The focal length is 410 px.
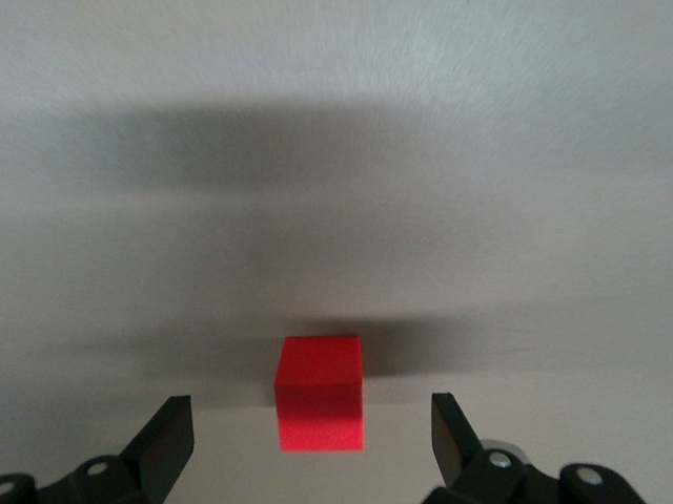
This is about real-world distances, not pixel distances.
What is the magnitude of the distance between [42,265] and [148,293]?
4.6 centimetres

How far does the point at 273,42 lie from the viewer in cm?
14.4

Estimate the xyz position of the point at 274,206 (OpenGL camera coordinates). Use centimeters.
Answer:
(-2.6, 1.9, -16.4)

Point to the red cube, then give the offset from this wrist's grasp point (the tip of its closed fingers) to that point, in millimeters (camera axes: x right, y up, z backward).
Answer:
(321, 392), offset (4, 7, 8)

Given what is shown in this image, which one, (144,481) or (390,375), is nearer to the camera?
(144,481)

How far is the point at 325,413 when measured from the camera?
0.158 metres

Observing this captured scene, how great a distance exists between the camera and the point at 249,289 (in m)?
0.177

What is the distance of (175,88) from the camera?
14.9 cm

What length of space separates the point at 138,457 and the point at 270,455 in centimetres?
10.8

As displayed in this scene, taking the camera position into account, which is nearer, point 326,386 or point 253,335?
point 326,386

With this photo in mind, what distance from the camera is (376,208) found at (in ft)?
0.538

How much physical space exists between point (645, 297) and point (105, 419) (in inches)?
10.22

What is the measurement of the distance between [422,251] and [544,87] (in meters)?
0.076

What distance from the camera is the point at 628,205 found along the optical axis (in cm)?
16.3

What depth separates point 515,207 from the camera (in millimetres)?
163

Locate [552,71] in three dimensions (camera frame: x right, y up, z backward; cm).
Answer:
(7.7, 6.6, -14.6)

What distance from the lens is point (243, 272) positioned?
17.4 centimetres

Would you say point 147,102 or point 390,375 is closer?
point 147,102
